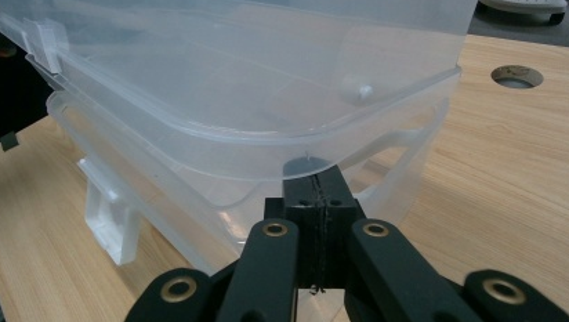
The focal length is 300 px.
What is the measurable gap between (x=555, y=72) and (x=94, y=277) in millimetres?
523

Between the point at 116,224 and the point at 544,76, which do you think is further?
the point at 544,76

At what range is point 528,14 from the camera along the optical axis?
1522mm

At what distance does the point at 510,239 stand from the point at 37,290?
15.34 inches

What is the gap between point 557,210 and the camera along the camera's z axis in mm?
231

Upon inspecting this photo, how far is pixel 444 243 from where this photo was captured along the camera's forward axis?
0.23 m

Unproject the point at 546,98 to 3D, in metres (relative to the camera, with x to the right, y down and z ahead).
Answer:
(0.276, -0.065, 0.316)

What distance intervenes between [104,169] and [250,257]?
0.620 ft

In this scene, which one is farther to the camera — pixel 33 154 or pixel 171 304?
pixel 33 154

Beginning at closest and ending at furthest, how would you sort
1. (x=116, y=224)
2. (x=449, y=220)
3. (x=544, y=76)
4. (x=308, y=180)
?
(x=308, y=180) < (x=116, y=224) < (x=449, y=220) < (x=544, y=76)

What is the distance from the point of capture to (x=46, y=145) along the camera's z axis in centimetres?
42.2

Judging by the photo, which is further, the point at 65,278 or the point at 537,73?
the point at 537,73

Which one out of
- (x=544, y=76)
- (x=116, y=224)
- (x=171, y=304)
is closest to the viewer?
(x=171, y=304)

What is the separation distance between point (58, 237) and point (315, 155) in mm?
316

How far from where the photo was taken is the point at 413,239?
0.772 feet

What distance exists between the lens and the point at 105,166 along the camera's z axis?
211mm

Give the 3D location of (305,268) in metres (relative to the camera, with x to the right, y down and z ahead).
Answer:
(0.006, 0.030, 0.084)

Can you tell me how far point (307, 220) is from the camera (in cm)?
8.3

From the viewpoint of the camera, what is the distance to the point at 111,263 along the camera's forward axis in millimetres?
267

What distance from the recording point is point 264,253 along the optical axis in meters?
0.07

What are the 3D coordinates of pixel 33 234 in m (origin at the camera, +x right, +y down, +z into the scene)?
(-0.261, 0.076, 0.308)

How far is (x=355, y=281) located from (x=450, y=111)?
12.25 inches

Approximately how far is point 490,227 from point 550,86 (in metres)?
0.21
